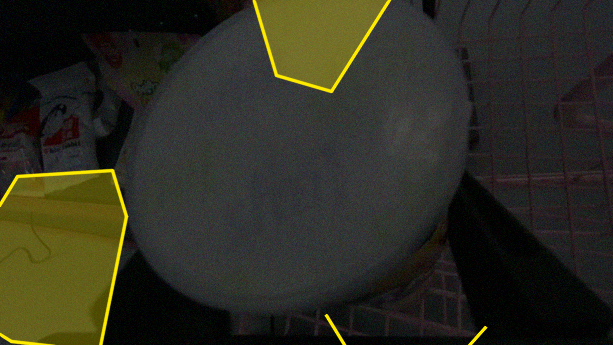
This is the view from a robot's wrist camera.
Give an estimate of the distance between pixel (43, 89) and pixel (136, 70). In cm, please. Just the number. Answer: 40.9
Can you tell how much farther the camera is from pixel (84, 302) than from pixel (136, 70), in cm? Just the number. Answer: 78.1
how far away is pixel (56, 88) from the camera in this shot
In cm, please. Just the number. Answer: 57.2
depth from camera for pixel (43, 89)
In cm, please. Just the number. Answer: 57.9
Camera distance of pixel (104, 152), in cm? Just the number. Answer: 54.9
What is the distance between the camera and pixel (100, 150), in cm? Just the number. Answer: 55.4
